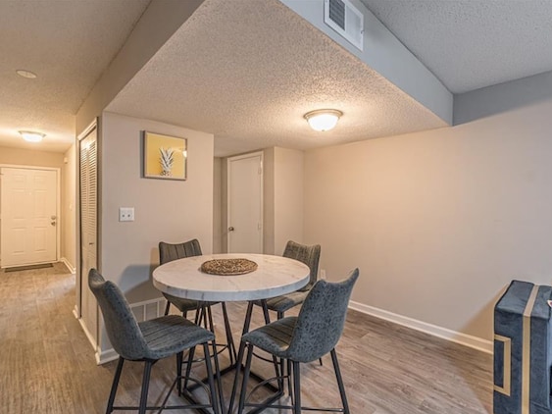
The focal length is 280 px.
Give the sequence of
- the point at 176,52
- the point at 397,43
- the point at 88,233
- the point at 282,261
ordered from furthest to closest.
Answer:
1. the point at 88,233
2. the point at 282,261
3. the point at 397,43
4. the point at 176,52

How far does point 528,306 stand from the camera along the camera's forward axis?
70.1 inches

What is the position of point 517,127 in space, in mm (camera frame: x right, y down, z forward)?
(2016, -669, 2457)

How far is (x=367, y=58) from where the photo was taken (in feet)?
5.27

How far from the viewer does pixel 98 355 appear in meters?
2.28

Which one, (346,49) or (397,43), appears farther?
(397,43)

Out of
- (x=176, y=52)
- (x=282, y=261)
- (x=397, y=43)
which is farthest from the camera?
(x=282, y=261)

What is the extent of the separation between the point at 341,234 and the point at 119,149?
267 centimetres

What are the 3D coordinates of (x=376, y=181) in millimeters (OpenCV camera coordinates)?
(1163, -300, 3335)

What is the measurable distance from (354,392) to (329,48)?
2.14 meters

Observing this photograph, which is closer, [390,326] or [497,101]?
[497,101]

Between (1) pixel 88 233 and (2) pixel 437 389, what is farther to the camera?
(1) pixel 88 233

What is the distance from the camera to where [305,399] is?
1.88m

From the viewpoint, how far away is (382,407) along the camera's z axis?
1825 mm

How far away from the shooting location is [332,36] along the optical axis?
4.47 feet

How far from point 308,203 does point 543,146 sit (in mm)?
2452

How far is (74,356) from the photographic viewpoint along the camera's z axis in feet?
7.67

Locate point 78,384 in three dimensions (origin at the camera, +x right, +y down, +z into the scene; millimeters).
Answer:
(-1403, 1259, 1974)

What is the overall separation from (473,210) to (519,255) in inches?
19.4

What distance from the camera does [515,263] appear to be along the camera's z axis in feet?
8.10

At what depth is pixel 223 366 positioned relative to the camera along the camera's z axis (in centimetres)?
226

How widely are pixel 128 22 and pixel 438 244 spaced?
10.3 feet

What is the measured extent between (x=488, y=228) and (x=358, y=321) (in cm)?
158
